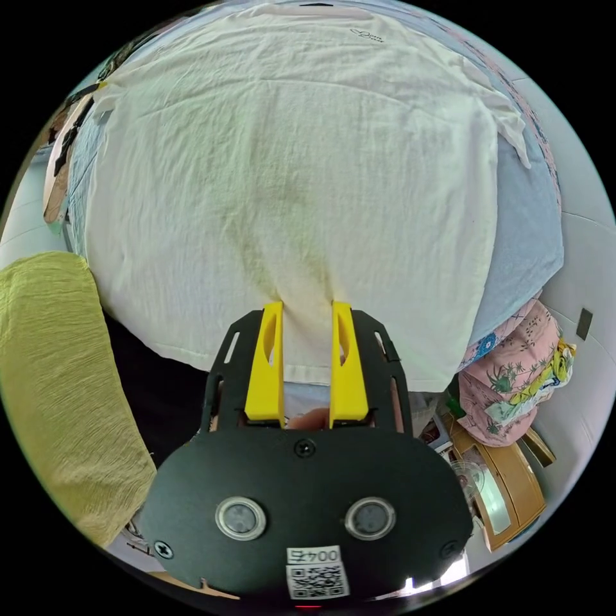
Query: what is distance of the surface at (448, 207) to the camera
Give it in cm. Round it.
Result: The depth is 15 cm.
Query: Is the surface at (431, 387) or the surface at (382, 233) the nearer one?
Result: The surface at (382, 233) is closer.
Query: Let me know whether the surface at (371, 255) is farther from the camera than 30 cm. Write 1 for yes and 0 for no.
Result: 0
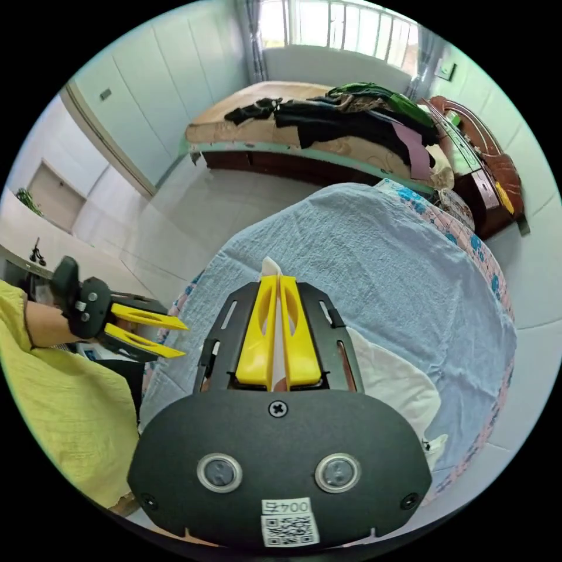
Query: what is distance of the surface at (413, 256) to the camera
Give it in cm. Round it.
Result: The depth is 26 cm.
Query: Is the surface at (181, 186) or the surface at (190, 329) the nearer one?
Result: The surface at (190, 329) is closer.
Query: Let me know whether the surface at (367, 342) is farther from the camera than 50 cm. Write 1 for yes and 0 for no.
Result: 0
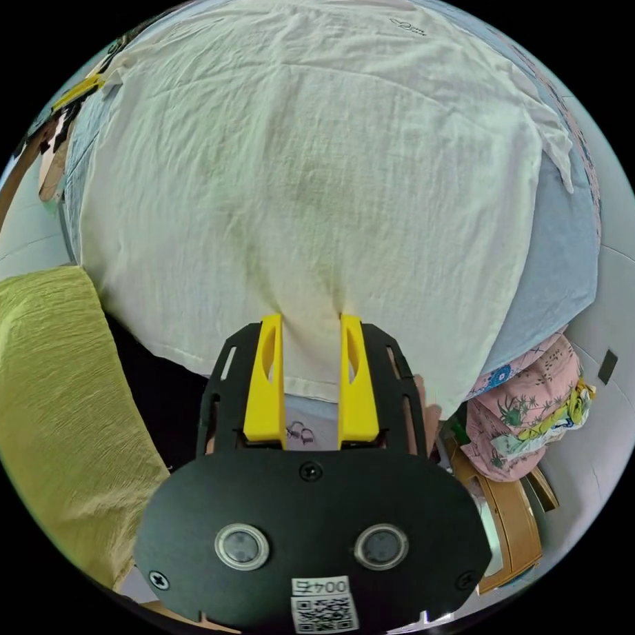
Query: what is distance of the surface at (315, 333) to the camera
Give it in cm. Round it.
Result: The depth is 21 cm.
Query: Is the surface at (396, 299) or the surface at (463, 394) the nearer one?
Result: The surface at (396, 299) is closer.
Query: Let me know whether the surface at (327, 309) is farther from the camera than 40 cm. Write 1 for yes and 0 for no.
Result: 0
